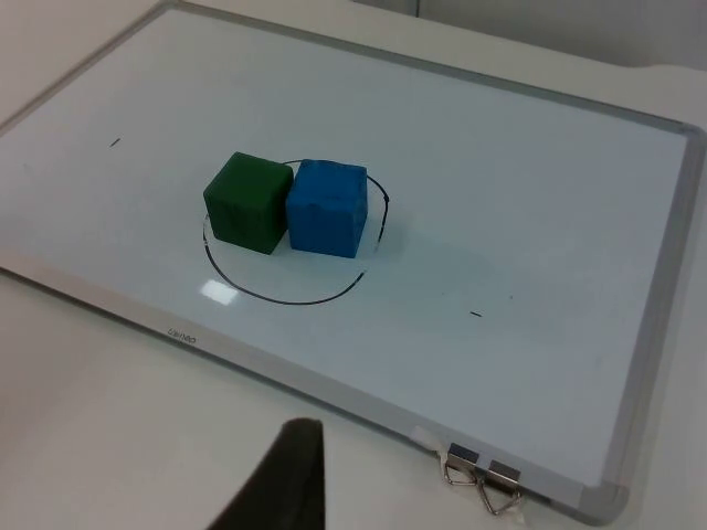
The span of the green cube at (246, 195) from edge to edge is 0.060 meters.
The blue cube at (327, 199) is roughly 0.061 meters across.
